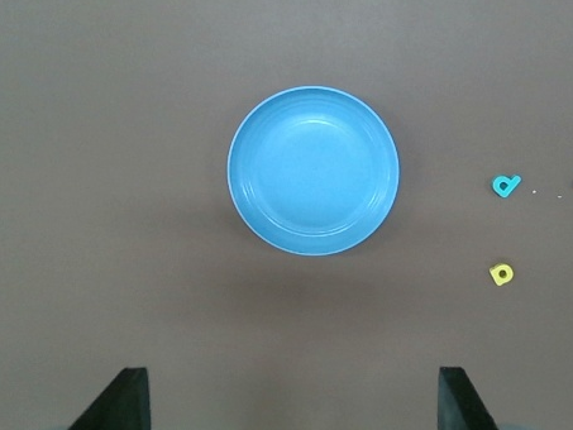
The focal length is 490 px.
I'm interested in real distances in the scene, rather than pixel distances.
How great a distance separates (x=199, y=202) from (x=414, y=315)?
0.997ft

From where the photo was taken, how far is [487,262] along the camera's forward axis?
0.595 m

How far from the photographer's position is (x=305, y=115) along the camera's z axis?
1.853 feet

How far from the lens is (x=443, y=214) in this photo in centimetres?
58.5

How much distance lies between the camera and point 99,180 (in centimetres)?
60.9

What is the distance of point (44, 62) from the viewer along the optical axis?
0.580 meters

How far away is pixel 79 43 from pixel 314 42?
0.270 meters

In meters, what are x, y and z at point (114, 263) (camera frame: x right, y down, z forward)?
(-0.213, 0.060, 0.633)

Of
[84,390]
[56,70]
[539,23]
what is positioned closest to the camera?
[539,23]

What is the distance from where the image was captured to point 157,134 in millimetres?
590

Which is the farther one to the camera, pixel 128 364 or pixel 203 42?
pixel 128 364

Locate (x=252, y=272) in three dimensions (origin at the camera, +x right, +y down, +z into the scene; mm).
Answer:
(-41, 71, 622)

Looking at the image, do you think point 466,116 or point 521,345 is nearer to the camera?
point 466,116

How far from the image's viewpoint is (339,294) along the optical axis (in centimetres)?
62.0

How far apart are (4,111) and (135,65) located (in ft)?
0.553

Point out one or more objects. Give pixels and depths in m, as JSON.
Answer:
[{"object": "blue plate", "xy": [313, 170], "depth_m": 0.579}]

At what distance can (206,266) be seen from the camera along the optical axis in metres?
0.625

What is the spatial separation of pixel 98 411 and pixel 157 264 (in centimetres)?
51.4
